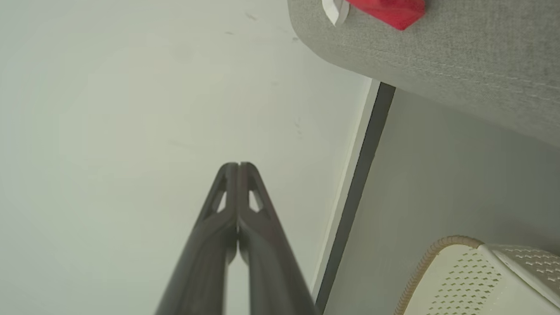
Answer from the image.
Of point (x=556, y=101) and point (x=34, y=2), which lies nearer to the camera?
point (x=556, y=101)

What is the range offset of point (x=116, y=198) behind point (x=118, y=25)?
around 14.5 cm

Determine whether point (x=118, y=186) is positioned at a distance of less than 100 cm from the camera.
yes

